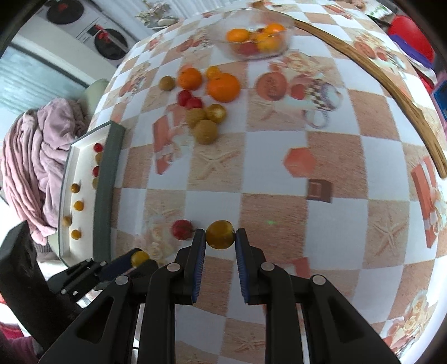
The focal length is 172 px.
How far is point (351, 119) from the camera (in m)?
0.13
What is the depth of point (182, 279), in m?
0.07
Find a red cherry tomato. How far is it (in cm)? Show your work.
Location: (182, 230)
Opposite edges: (179, 219), (184, 240)
Apparent span = √((184 − 179)² + (240 − 219)²) = 22 px
Physical span ≈ 2.2 cm
Depth = focal length × physical span / apparent span = 172 × 2.2 / 22 = 17.2 cm
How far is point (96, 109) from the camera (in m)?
0.35
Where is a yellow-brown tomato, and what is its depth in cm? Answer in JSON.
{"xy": [220, 234], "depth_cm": 11.8}
